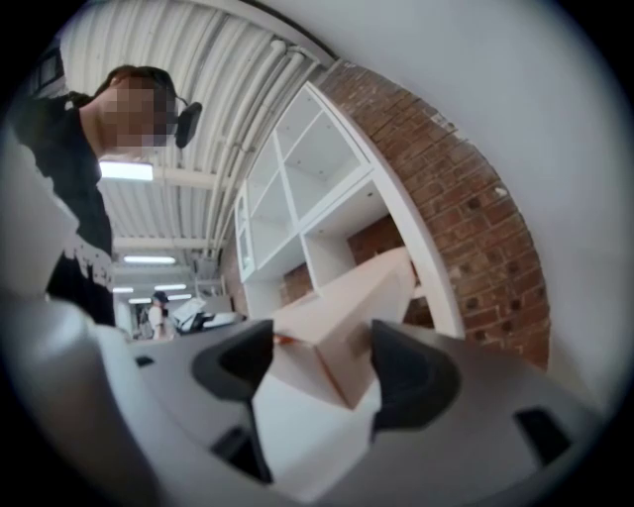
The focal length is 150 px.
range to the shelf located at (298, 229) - 46.2 cm.
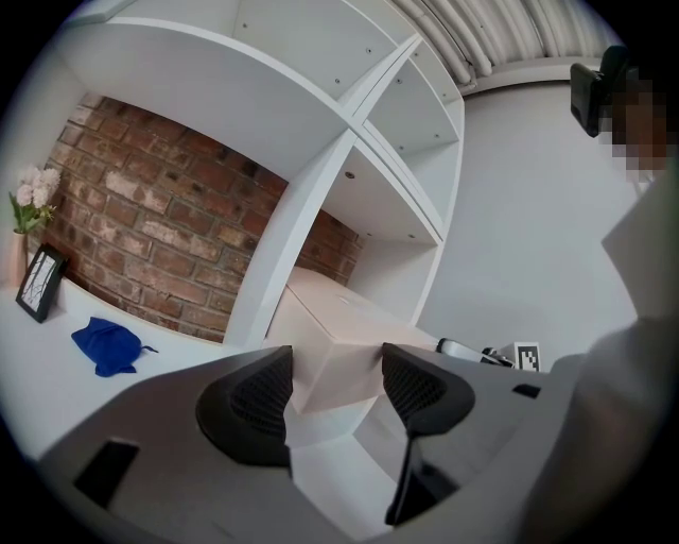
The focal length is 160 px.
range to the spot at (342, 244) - 53.4 cm.
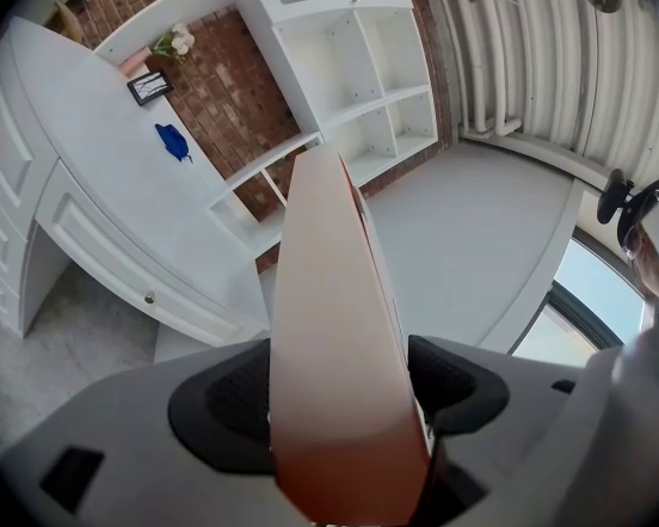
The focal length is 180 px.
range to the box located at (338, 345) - 7.4 cm.
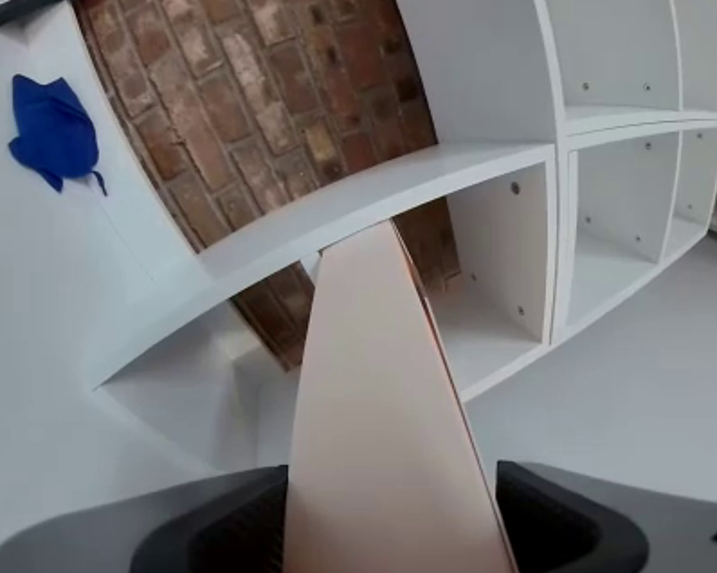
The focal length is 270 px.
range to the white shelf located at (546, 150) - 21.4 cm.
